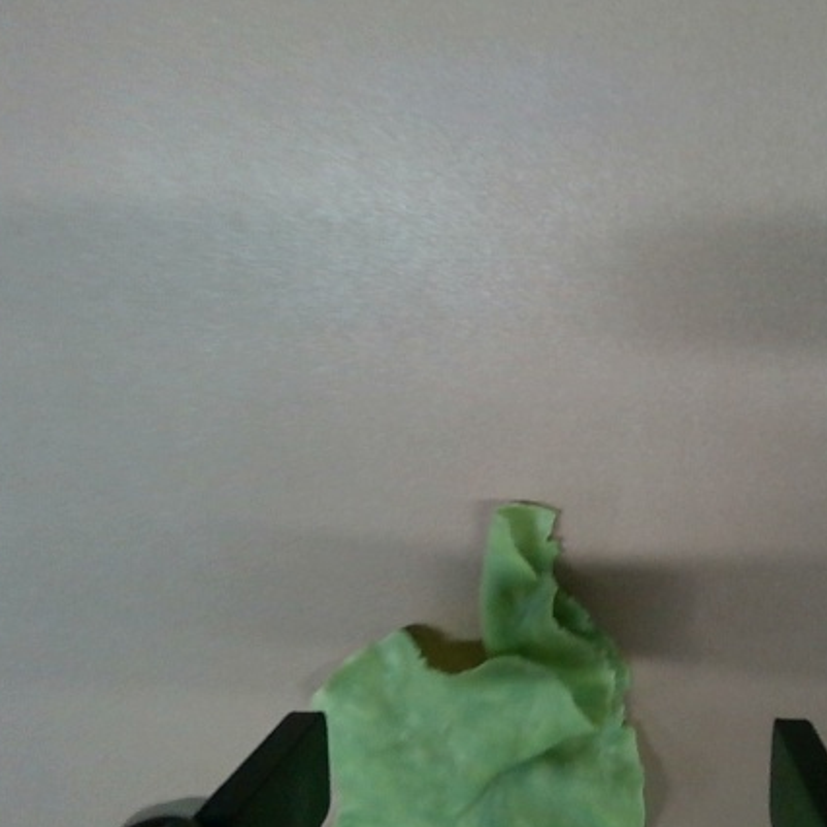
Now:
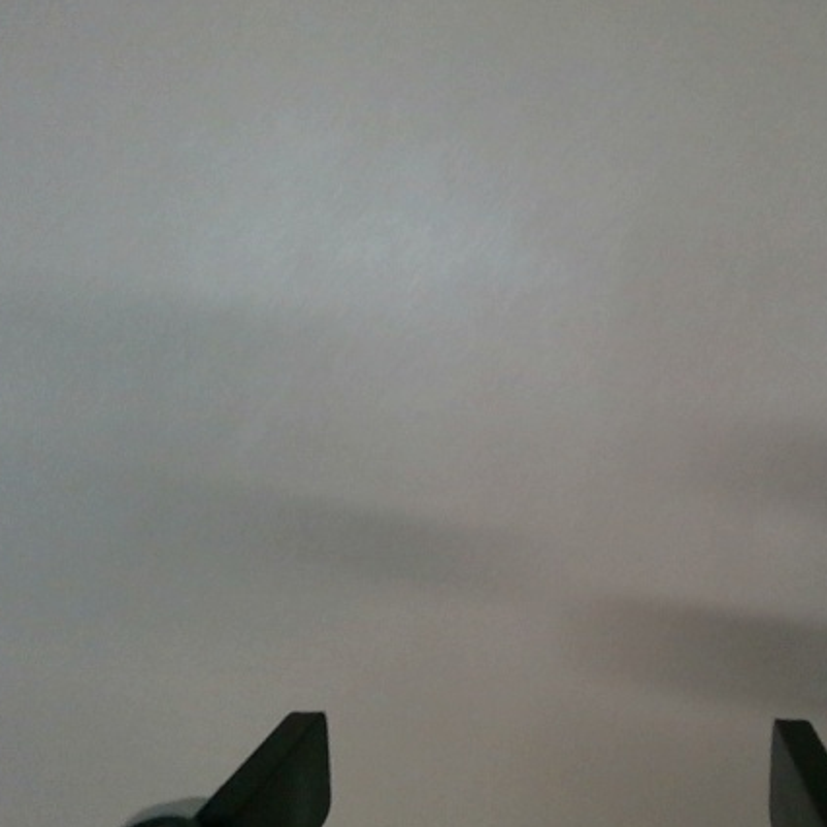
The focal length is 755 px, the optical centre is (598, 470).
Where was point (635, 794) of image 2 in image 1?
out of view
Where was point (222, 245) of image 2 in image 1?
[120, 552]
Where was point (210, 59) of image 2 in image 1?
[44, 313]
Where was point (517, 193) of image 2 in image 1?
[506, 447]
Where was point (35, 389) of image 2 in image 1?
out of view
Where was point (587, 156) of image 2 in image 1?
[598, 386]
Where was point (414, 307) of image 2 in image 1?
[391, 607]
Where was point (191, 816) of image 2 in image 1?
on the gripper
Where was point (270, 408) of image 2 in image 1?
[231, 741]
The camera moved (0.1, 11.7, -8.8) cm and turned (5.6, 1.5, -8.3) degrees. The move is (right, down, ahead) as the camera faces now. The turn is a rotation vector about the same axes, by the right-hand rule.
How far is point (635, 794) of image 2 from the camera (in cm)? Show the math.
Match in image 1: out of view, so can't triangulate
Estimated depth ≈ 32.8 cm
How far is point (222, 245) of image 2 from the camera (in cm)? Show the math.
Match in image 1: (120, 552)
Lens distortion: small
With the camera's turn undone = (120, 552) rotated by (-5.6, -1.5, 8.3) degrees = (74, 556)
Disparity in y = 556 - 245 = 311 px
Pixels from centre = 556 - 470 = 86 px
Depth = (focal length · move down - pixels from centre · move ahead) / disparity = (755 · 11.7 - 86 · (-8.8)) / 311 = (8833.5 - (-756.8)) / 311 = 9590.3 / 311 = 30.8 cm
